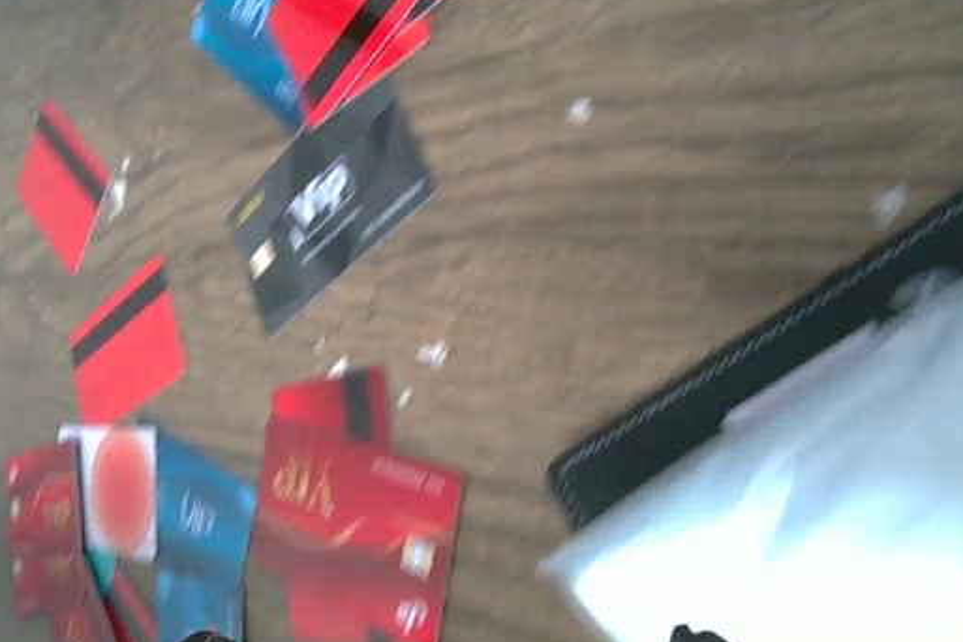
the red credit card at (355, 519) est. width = 6 cm
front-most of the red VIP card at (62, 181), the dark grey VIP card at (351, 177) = the dark grey VIP card
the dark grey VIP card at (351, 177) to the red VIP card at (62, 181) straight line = 20 cm
